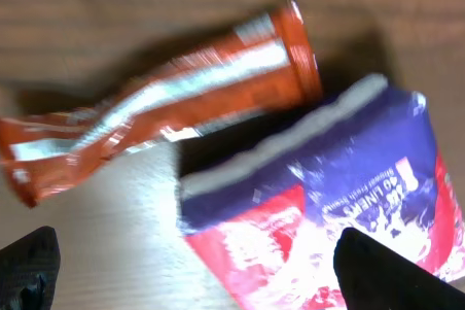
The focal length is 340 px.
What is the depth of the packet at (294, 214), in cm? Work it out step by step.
Real size ≈ 12.9 cm
Opposite edges: (192, 247), (444, 167)
Size in pixels = sqrt((444 - 192)^2 + (247 - 167)^2) = 264 px
Depth = focal length * real size / size in pixels = 340 * 12.9 / 264 = 16.6 cm
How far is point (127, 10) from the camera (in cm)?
17.2
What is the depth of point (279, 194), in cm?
15.4
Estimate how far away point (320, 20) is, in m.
0.183
